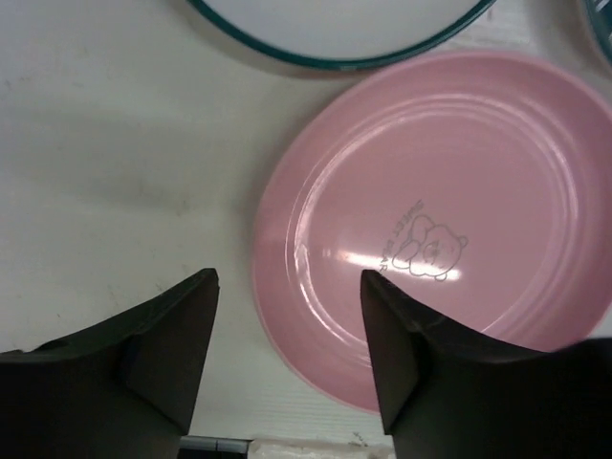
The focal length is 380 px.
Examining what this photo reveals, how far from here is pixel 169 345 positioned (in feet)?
0.317

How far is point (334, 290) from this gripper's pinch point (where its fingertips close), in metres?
0.073

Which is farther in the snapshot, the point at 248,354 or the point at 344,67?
the point at 248,354

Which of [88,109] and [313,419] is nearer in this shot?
[88,109]

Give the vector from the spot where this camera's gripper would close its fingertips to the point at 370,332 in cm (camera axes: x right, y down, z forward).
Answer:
(2.8, 1.9, -1.5)

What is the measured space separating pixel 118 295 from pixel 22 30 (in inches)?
5.28

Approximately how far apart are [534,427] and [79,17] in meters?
0.211

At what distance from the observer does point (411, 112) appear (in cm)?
18.6

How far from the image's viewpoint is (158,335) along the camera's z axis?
0.293ft

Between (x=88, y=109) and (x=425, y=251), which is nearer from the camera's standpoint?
(x=88, y=109)

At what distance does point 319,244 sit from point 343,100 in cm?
7.6

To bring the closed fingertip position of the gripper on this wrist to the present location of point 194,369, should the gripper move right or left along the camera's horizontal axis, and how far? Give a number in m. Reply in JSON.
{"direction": "left", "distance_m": 0.031}

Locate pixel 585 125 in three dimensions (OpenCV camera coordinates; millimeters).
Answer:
(145, -57, 193)

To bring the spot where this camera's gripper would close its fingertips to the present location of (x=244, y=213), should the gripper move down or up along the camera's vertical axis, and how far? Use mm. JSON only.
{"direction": "up", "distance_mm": 27}

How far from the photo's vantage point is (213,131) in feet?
0.599

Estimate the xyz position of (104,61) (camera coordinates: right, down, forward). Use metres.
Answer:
(-0.093, -0.079, 0.169)

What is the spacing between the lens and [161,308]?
3.85 inches

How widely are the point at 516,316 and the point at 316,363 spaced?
129 mm

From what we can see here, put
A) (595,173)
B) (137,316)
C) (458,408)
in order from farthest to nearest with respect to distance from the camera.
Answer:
(595,173) > (137,316) > (458,408)

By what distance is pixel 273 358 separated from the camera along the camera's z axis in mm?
231

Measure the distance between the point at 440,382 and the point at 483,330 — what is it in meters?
0.191

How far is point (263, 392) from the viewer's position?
239 millimetres

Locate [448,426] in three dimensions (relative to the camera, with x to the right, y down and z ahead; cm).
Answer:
(2.5, 3.4, 6.7)

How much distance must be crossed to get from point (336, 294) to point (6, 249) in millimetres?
180

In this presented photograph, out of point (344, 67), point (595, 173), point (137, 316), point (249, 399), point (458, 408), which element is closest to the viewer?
point (458, 408)

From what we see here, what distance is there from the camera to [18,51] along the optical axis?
16.6cm

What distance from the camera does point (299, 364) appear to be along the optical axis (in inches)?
9.14
